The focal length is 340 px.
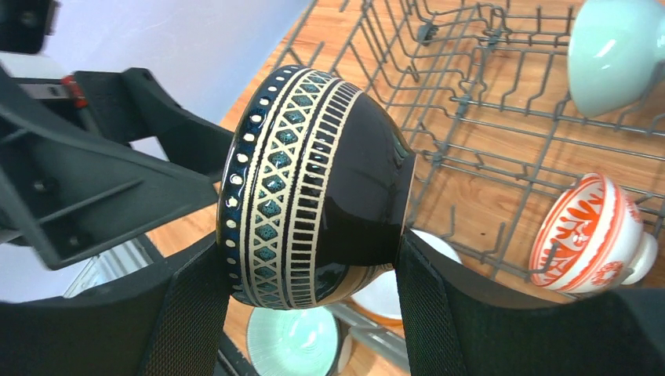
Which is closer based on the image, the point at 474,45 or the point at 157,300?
the point at 157,300

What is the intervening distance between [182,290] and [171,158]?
19.1cm

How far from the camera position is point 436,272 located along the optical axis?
91 millimetres

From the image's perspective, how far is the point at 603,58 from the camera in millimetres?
306

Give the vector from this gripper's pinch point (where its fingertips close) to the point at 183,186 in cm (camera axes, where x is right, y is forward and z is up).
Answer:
(-6.2, 0.7, 1.9)

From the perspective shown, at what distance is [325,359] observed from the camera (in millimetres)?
359

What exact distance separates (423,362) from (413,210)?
36.7 cm

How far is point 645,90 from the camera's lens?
1.016ft

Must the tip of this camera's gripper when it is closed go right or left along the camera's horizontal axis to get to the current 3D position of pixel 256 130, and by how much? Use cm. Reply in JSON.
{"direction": "left", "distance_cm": 1.8}

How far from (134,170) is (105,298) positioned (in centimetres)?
10.5

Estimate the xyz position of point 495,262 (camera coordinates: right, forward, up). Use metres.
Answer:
(0.189, 0.382, -0.087)

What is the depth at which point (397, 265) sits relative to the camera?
0.128m

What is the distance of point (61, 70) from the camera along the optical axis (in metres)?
0.208

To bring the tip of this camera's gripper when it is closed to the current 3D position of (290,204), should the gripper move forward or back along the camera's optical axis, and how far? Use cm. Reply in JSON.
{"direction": "back", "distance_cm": 4.3}

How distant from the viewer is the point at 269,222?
0.348 feet

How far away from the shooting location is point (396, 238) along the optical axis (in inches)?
5.07

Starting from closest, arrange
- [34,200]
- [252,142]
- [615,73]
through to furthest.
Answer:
[252,142]
[34,200]
[615,73]

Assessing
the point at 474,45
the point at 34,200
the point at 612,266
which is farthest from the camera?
the point at 474,45

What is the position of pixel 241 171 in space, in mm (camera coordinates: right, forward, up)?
(-28, 106, 5)

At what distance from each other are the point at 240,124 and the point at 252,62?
739 mm

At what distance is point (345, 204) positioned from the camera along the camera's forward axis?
11.2cm

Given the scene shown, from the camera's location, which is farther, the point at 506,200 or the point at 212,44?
the point at 212,44

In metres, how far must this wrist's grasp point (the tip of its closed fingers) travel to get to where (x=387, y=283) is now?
0.210

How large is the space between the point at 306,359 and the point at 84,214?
298 mm

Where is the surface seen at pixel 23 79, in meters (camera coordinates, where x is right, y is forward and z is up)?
(-0.166, 0.181, 0.058)

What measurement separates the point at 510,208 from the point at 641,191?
0.122m

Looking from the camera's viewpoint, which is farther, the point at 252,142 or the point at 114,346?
the point at 252,142
